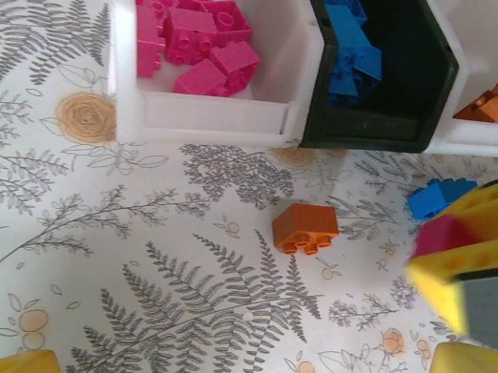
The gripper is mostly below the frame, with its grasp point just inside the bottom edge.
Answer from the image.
Relative to my fingers, the black tray @ (x=378, y=124) is on my right.
Relative to my fingers, the orange lego is on my right.
Relative to my fingers, the white tray @ (x=206, y=114) is on my left.
In the eye-in-hand camera, the up/down gap between the gripper's aim and the black tray @ (x=378, y=124) is 22 mm up.
The remaining forward travel before the fingers are even with the orange lego is 135 mm.
From the hand camera's perspective, the white tray @ (x=206, y=114) is offset from the gripper centerline by 37 mm up.
The forward distance from the fingertips along the gripper's axis to the white tray @ (x=206, y=114) is 160 mm.
Along the tool axis, the black tray @ (x=378, y=124) sits beyond the tool tip by 211 mm.
